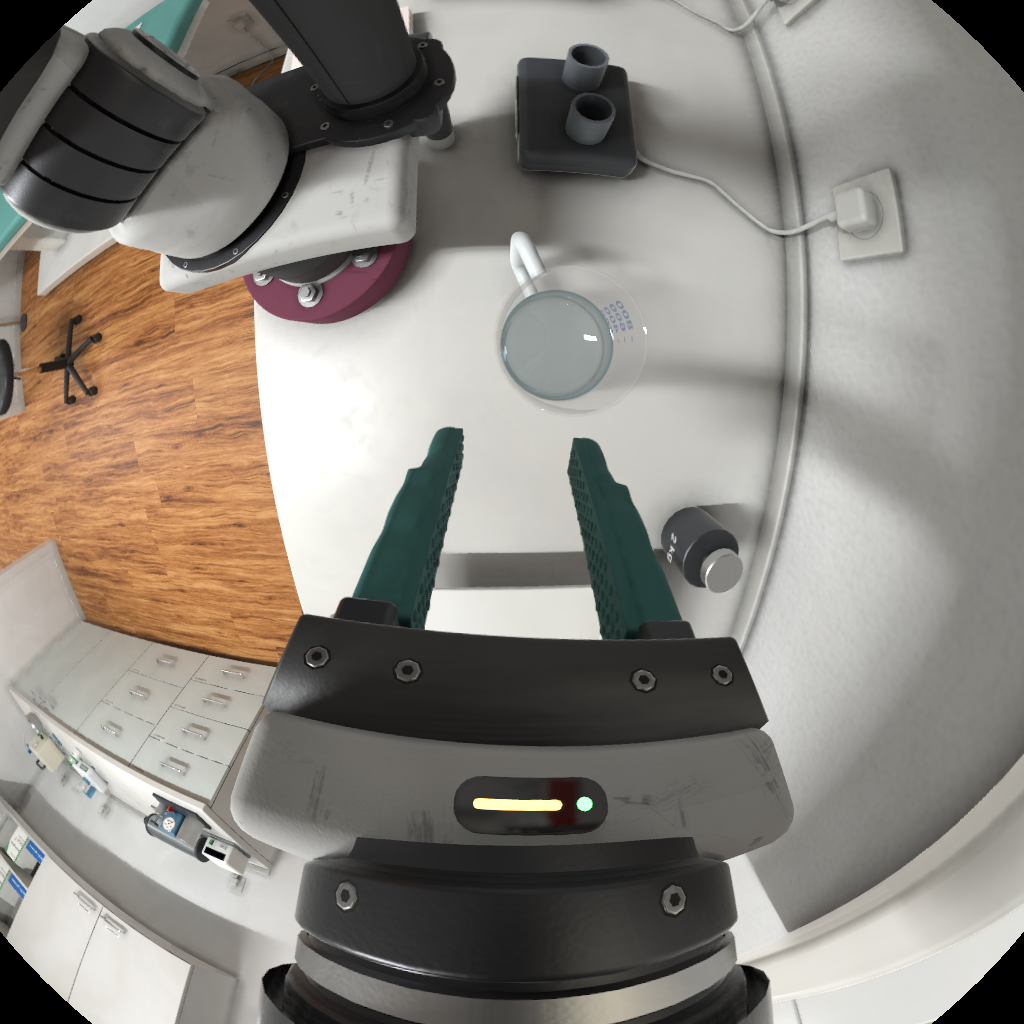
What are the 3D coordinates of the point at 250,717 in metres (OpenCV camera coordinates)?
(-1.102, 0.866, 1.273)

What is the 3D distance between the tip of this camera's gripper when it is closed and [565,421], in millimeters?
233

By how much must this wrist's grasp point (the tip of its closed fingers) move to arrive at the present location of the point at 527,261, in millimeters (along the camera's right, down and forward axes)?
(8, -141, 63)

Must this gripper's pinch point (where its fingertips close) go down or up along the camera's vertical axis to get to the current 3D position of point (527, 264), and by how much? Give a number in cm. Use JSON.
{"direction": "up", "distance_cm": 13.9}

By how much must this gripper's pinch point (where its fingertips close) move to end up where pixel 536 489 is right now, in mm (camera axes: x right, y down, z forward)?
(23, 3, 243)

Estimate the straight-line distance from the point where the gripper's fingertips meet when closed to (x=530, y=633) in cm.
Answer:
26.9

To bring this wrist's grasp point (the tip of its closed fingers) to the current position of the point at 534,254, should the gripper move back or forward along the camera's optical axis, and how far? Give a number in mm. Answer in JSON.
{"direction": "forward", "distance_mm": 61}

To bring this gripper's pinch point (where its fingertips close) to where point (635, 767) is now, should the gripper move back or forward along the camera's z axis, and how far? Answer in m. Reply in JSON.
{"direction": "back", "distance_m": 0.122}

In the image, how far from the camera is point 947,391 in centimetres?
15.9

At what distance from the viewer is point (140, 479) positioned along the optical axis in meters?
1.287

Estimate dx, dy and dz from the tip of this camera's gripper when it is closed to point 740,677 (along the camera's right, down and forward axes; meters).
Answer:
(0.038, 0.055, -0.109)

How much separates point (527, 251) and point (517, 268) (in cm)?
7.6

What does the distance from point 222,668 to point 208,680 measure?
106 mm

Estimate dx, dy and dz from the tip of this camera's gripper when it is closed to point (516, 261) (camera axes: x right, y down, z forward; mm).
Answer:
(2, -174, 110)

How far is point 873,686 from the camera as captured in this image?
0.758ft

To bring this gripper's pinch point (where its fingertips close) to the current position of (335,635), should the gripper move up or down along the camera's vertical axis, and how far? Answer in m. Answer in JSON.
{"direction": "down", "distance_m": 0.046}

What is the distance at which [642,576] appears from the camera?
0.093 m

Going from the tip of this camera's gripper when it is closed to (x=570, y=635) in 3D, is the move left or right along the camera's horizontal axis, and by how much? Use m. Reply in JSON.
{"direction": "right", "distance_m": 0.058}

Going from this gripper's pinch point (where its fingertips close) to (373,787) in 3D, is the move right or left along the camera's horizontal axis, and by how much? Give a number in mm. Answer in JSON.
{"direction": "left", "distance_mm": 19}

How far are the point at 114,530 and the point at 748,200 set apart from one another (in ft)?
8.728
